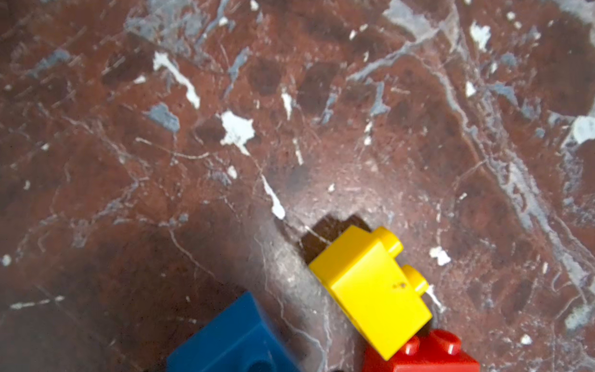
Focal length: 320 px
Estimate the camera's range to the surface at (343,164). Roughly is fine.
The range from the camera to the surface at (343,164) is 0.11 metres.
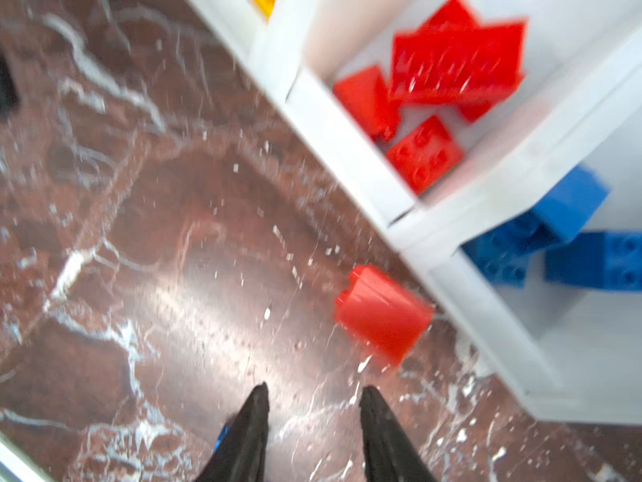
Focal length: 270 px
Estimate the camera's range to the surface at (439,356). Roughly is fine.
The range from the camera to the surface at (439,356) is 0.19 metres.
